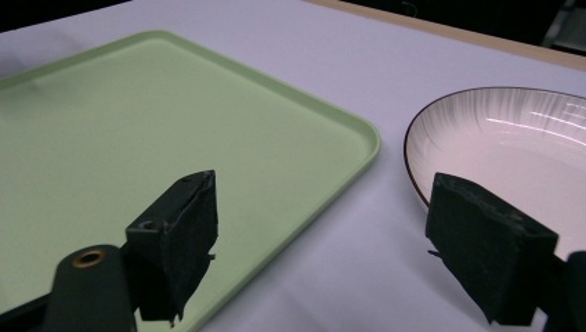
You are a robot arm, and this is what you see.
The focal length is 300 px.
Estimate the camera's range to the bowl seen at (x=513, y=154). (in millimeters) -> 227 millimeters
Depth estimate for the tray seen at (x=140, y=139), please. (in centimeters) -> 26.8 centimeters
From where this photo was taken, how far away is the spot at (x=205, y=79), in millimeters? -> 332 millimeters
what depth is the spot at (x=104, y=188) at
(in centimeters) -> 22.8 centimeters
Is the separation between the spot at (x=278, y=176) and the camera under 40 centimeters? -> yes
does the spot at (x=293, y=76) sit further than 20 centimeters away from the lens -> yes
